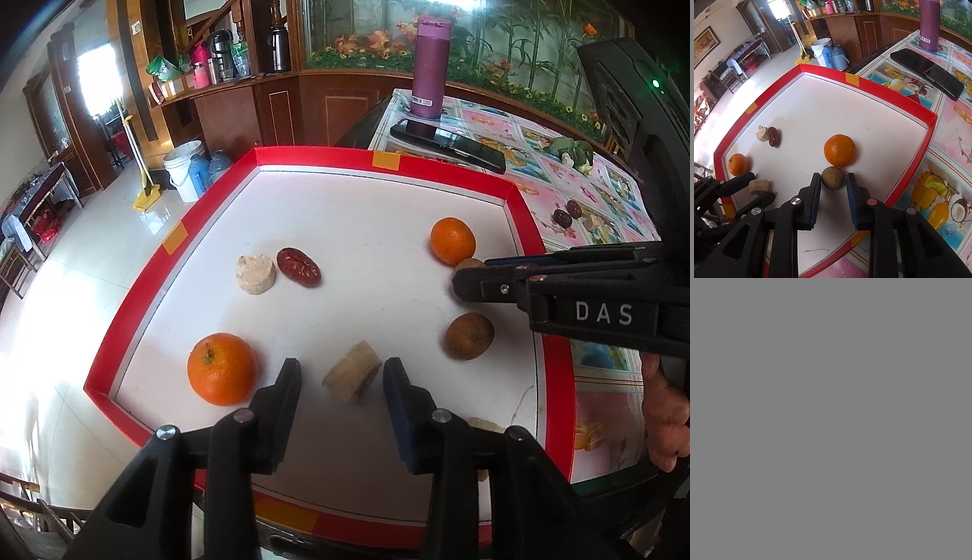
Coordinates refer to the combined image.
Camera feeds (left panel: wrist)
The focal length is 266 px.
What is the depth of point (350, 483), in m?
0.10
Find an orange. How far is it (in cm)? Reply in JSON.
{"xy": [222, 368], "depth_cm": 10.2}
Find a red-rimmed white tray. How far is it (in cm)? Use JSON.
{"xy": [130, 332], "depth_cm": 13.2}
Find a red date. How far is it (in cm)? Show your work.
Location: (299, 272)
Opposite edges: (277, 253), (321, 281)
Apparent size = √((321 - 277)² + (281 - 253)²) = 52 px
Actual size ≈ 3.1 cm
Distance from the camera = focal length × actual size / apparent size = 266 × 3.1 / 52 = 15.9 cm
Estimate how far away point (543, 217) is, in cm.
23.3
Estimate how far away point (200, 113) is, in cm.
109.9
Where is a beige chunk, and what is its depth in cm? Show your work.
Location: (352, 377)
Opposite edges: (334, 398), (372, 349)
Apparent size = √((372 - 334)² + (398 - 349)²) = 62 px
Actual size ≈ 2.7 cm
Distance from the camera = focal length × actual size / apparent size = 266 × 2.7 / 62 = 11.6 cm
